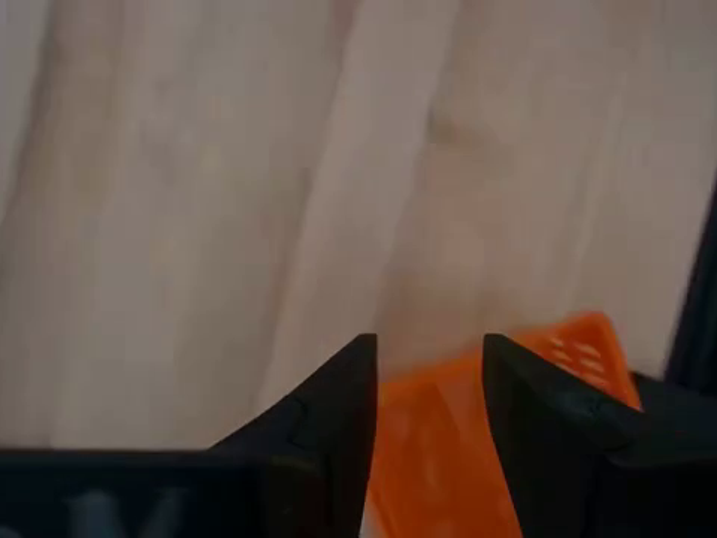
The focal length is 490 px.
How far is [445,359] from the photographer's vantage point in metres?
0.25

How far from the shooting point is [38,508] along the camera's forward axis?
1.40 inches

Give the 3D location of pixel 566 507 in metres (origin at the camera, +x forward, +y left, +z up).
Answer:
(0.065, -0.029, -0.034)

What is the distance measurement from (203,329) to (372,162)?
4.64 inches

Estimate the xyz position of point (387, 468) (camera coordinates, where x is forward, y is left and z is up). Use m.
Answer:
(0.241, -0.015, -0.100)

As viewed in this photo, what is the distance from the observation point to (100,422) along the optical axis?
0.810ft

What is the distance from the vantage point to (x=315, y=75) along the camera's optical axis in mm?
240

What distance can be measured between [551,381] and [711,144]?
239 millimetres

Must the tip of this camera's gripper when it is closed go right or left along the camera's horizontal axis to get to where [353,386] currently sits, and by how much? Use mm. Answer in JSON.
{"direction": "left", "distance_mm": 18}

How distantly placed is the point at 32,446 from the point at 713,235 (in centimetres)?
36.5

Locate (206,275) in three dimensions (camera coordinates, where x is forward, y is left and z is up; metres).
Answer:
(0.244, 0.074, -0.003)

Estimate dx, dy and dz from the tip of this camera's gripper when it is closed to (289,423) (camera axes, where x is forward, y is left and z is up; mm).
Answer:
(-43, 27, 0)

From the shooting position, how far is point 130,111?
241 mm

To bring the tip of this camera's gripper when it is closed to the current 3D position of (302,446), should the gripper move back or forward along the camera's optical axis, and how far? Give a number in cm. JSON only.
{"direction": "back", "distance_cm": 4.9}

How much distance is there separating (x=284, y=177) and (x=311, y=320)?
0.237ft

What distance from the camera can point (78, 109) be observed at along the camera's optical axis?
241mm

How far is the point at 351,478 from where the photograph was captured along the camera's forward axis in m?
0.07

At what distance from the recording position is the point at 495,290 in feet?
0.80

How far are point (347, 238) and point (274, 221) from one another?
37 mm

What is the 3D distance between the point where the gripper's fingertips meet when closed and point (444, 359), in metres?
0.14

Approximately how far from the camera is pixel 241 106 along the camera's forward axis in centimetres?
24.1

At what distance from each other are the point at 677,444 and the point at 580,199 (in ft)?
0.68
